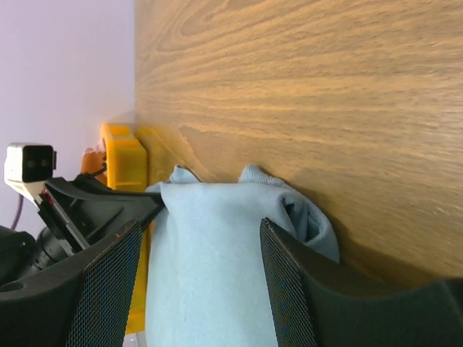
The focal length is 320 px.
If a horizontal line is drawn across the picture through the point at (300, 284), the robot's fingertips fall above it.
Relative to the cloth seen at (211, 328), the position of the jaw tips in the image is higher.
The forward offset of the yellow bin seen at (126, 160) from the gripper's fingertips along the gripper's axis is 0.260m.
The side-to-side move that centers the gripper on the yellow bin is 0.121m left.
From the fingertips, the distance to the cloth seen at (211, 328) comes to 0.078m.
